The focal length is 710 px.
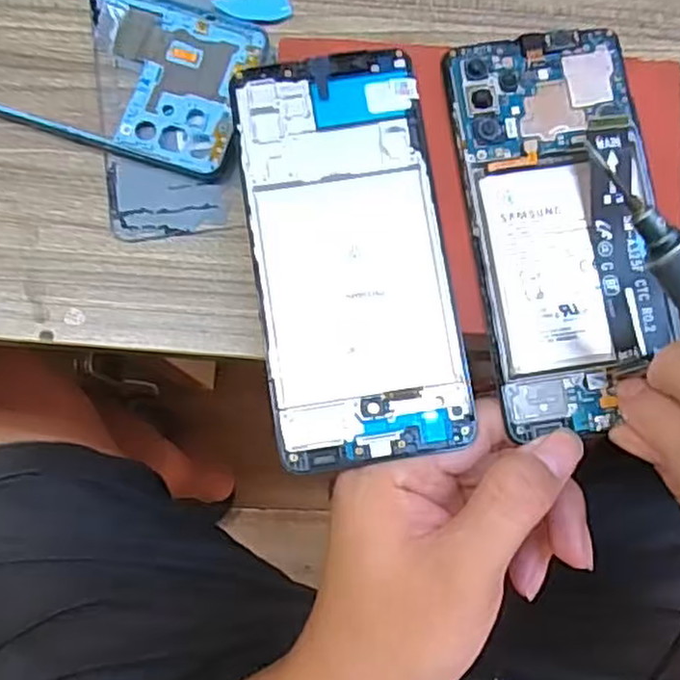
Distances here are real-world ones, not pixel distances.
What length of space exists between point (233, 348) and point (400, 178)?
0.099 meters

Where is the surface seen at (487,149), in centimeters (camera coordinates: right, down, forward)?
(5.6, -7.2, 27.0)

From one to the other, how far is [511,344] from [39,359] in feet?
1.301

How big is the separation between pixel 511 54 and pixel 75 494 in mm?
376

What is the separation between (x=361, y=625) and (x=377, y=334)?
0.104 meters

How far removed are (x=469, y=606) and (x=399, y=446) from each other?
0.194 ft

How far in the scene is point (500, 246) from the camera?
26.2 cm

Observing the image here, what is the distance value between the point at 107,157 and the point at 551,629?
14.07 inches

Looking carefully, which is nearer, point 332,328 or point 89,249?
point 332,328

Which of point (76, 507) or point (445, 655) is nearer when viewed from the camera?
point (445, 655)

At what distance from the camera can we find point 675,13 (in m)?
0.329

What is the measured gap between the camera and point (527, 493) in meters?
0.229

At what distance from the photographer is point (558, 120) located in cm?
27.1

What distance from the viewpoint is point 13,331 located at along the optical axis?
30.4 centimetres

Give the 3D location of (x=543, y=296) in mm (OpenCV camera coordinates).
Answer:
(75, -16, 258)

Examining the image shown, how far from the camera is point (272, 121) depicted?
0.276 meters

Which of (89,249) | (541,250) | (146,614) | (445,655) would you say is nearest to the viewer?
(445,655)

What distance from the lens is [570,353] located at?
25.5 cm

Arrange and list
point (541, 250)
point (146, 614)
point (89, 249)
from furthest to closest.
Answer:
point (146, 614) > point (89, 249) > point (541, 250)

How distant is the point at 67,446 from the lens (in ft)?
1.622

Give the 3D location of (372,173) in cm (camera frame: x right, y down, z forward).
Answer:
(1.2, -6.2, 27.0)

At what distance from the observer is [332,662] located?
0.819 ft
